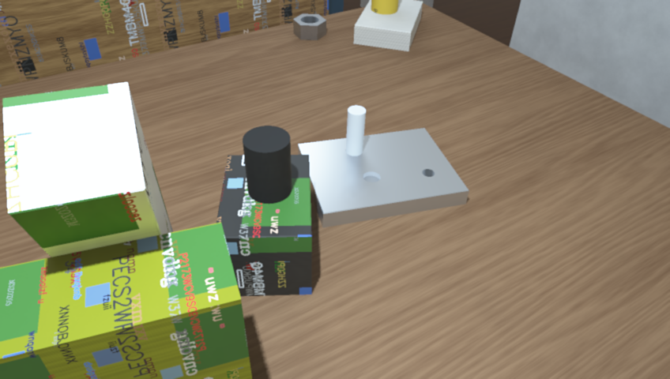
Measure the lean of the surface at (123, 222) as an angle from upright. 24°
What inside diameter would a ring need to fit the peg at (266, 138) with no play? 26 mm
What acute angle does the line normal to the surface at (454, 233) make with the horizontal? 90°
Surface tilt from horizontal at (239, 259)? 90°
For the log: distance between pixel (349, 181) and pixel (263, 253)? 108 mm
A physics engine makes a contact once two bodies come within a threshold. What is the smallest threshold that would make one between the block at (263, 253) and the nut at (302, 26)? 280 mm
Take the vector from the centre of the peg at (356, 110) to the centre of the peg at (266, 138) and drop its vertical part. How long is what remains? 105 mm
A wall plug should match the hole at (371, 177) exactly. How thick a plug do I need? 13 mm
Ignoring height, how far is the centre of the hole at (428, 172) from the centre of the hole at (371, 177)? 42 mm
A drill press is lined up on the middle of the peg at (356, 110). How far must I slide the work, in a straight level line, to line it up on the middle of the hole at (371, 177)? 33 mm
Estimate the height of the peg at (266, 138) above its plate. 36 mm
